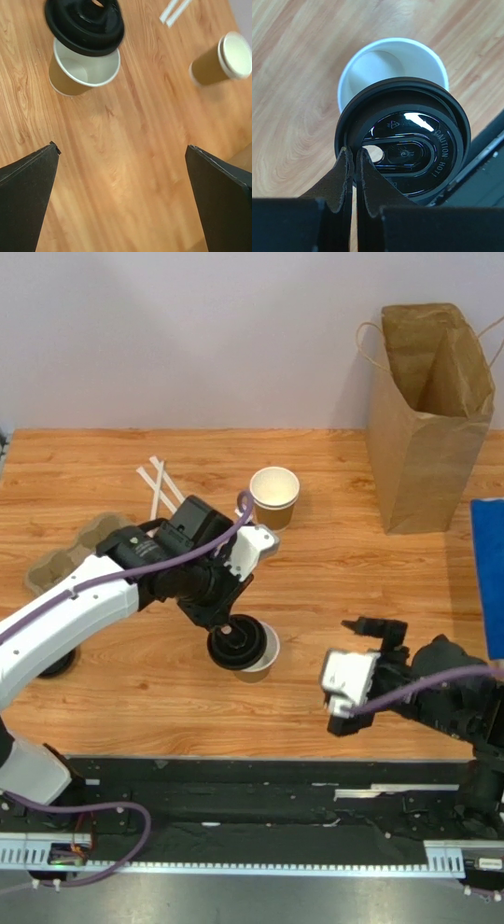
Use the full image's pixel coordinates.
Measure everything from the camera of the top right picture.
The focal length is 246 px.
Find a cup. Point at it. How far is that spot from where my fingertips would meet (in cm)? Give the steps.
Where the fingertips would meet: pixel (355, 155), depth ≈ 14.9 cm
Cup: pixel (384, 65), depth ≈ 27.3 cm
Ahead = object depth - fingertip depth = 27.3 - 14.9 = 12.4 cm
Right of the fingertips ≈ 3.1 cm
Down from the fingertips ≈ -8.4 cm
Total distance = √(ahead² + right² + down²) = √(12.4² + 3.1² + (-8.4)²) = 15.3 cm
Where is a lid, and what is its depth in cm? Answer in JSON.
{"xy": [407, 144], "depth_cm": 15.1}
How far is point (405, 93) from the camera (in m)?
0.15
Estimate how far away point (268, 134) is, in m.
0.29
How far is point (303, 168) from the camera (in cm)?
31.2
